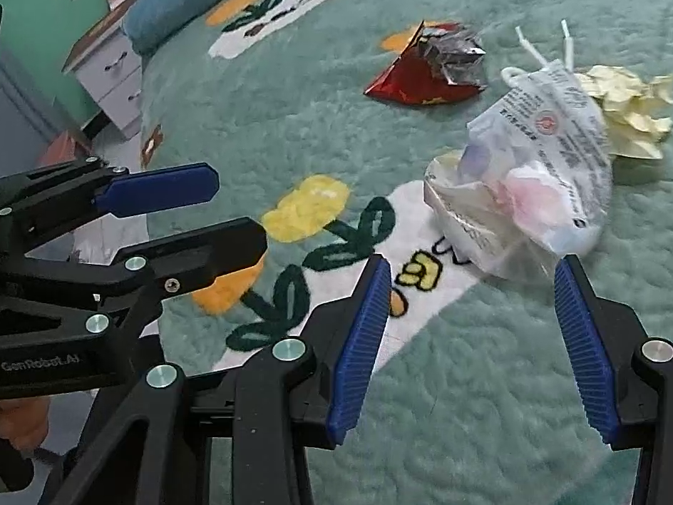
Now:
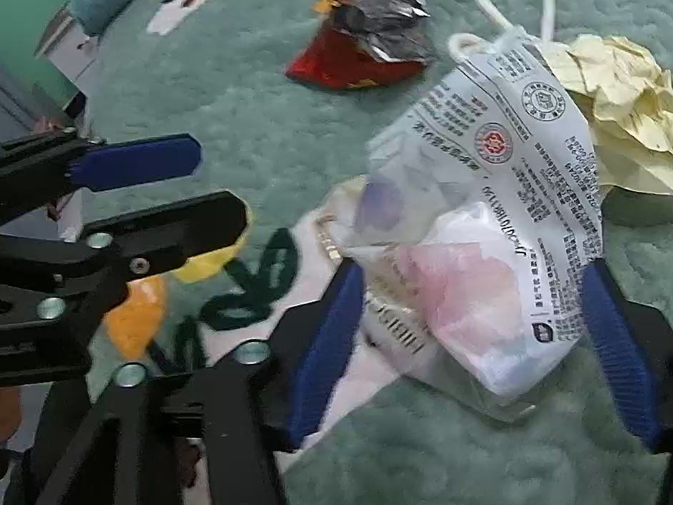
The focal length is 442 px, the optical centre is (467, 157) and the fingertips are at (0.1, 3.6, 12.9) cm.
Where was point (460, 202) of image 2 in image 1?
[523, 162]
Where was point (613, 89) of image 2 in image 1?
[615, 94]
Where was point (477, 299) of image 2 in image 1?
[539, 206]
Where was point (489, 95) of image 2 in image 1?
[545, 93]
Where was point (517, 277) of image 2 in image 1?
[562, 197]
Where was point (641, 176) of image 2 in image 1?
[633, 147]
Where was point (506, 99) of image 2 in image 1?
[555, 95]
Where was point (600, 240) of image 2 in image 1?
[610, 174]
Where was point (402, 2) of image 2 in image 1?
[466, 43]
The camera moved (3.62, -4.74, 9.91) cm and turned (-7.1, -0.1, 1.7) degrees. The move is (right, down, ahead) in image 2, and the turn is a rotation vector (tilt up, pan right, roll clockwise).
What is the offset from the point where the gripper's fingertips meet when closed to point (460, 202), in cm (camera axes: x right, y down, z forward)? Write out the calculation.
Match in image 1: (523, 162)
Lens distortion: small
Corrected for the turn = (523, 162) rotated by (7.1, 0.1, -1.7) degrees = (523, 105)
Disparity in y = 105 - 202 = -97 px
Pixels from centre = 105 - 157 = -52 px
Depth = (focal length · move down - pixels from centre · move ahead) / disparity = (442 · (-4.74) - (-52) · 9.91) / (-97) = (-2095.08 - (-515.32)) / (-97) = -1579.76 / (-97) = 16.3 cm
Right of the camera = (x - centre x) · depth / focal length = (460 - 467) · 16.3 / 442 = -0.3 cm
Down from the camera = (y - centre y) · depth / focal length = (202 - 157) · 16.3 / 442 = 1.7 cm
Offset = (right, down, depth) - fingertips = (-0.3, 1.7, 16.3) - (0.1, 3.6, 12.9) = (-0.4, -1.9, 3.4) cm
Between the fingers? no
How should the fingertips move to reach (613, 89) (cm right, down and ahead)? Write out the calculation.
Match in image 1: (615, 94)
Lens distortion: small
Corrected for the turn = (615, 94) rotated by (7.1, 0.1, -1.7) degrees = (617, 32)
Disparity in y = 32 - 89 = -57 px
Pixels from centre = 32 - 157 = -125 px
Depth = (focal length · move down - pixels from centre · move ahead) / disparity = (442 · (-4.74) - (-125) · 9.91) / (-57) = (-2095.08 - (-1238.75)) / (-57) = -856.33 / (-57) = 15.0 cm
Right of the camera ≈ 5.2 cm
Down from the camera ≈ -2.4 cm
Offset = (right, down, depth) - fingertips = (5.2, -2.4, 15.0) - (0.1, 3.6, 12.9) = (5.1, -6.0, 2.1) cm
Between the fingers? no
